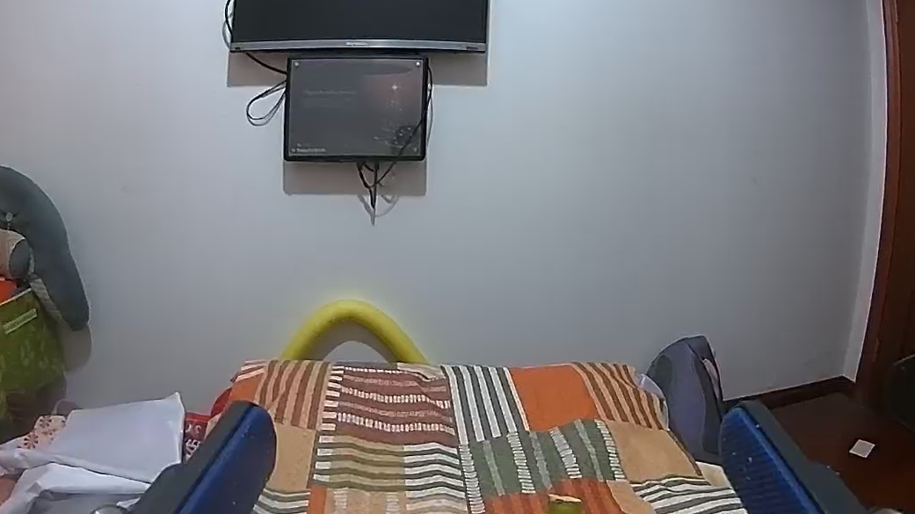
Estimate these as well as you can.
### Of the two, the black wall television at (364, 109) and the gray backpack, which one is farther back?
The gray backpack lies farther out.

